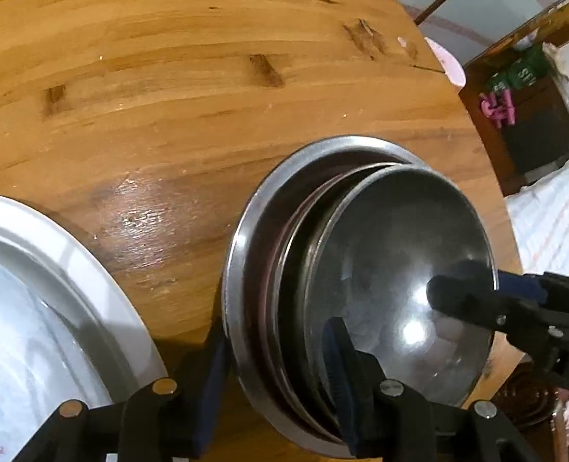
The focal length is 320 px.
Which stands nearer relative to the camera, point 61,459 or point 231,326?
point 61,459

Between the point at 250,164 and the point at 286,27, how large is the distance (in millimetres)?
136

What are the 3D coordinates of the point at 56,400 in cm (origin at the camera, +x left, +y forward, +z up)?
(10.4, 10.2, -7.6)

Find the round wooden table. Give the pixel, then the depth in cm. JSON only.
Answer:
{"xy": [120, 77], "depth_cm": 16.0}

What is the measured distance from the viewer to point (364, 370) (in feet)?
0.274

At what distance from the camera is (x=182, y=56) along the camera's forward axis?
0.179 meters

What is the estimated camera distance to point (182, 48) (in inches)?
7.11

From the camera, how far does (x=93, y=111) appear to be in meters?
0.150

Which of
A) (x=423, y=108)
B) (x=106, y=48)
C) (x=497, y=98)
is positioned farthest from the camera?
(x=497, y=98)

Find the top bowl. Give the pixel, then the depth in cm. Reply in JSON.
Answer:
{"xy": [405, 259], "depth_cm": 14.1}

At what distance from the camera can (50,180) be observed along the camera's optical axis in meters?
0.133

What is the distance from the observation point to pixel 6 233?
4.10 inches

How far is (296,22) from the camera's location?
227mm

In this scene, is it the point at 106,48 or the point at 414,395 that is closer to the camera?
the point at 414,395

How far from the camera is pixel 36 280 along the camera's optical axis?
4.34 inches

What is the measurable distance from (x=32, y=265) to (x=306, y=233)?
0.120m

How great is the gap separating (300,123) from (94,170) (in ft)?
0.423

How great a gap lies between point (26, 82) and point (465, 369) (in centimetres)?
29.8

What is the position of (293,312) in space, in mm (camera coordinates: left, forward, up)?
(-3, 100, -26)
